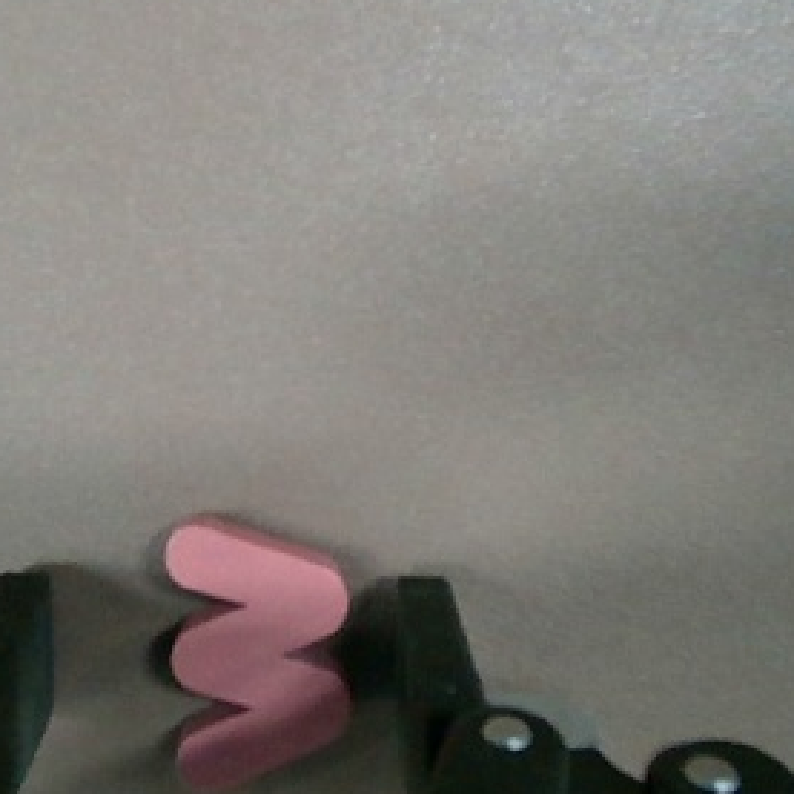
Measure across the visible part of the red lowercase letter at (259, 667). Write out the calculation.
Physical span ≈ 3.2 cm
Edge pixels: (256, 530), (263, 773)
Apparent span = √((263 − 256)² + (773 − 530)²) = 243 px
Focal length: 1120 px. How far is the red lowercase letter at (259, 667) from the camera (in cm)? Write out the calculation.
Depth = focal length × physical span ÷ apparent span = 1120 × 3.2 ÷ 243 = 14.7 cm
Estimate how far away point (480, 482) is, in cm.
15.7
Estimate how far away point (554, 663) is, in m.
0.156
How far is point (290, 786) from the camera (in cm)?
15.5
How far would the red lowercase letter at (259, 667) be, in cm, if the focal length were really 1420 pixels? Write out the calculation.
Depth = focal length × physical span ÷ apparent span = 1420 × 3.2 ÷ 243 = 18.7 cm
